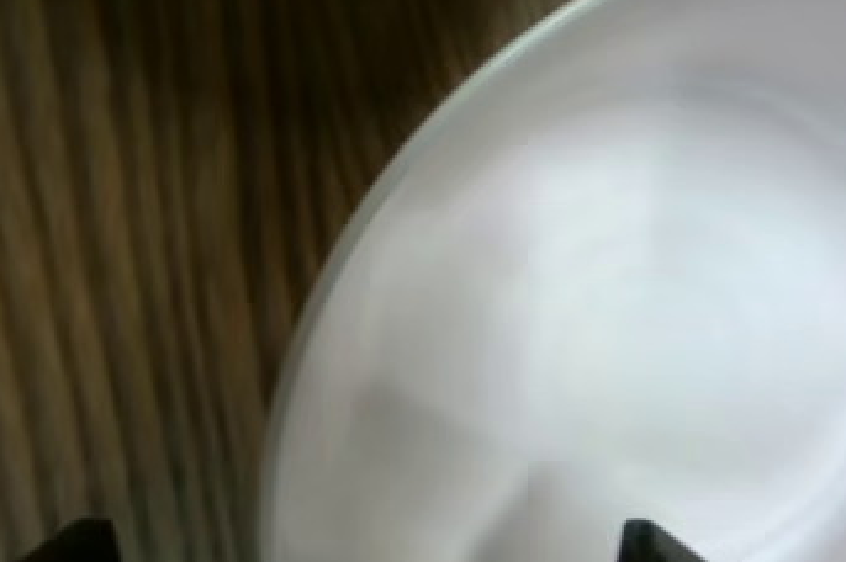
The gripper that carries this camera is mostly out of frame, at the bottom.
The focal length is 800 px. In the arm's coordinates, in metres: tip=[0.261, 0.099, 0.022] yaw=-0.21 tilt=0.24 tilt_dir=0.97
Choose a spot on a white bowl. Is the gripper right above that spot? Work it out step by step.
White bowl: at (733, 299)
Where the gripper would land: (348, 454)
Offset right in the image ~ 0.062 m
Offset up in the image ~ 0.022 m
Image right, in the arm's axes = (cos(yaw), sin(yaw)) = (cos(-0.21), sin(-0.21)) = (0.978, -0.208)
Image up, in the arm's axes = (-sin(yaw), cos(yaw)) = (0.208, 0.978)
Move = offset right * image right + offset up * image up = 0.062 * (0.978, -0.208) + 0.022 * (0.208, 0.978) = (0.065, 0.009) m
Goal = tip + move = (0.261, 0.099) + (0.065, 0.009) = (0.326, 0.108) m
Distance to move = sqrt(0.065**2 + 0.009**2) = 0.066 m
Lined up (within 0.02 m)? 0.066 >= 0.02, so no
